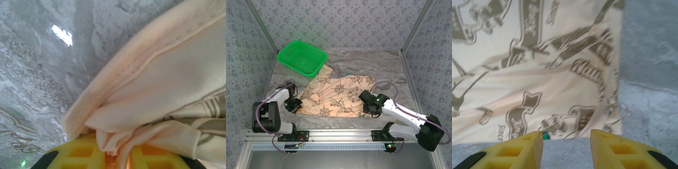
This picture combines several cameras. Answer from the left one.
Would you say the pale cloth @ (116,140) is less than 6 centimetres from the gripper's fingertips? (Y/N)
Y
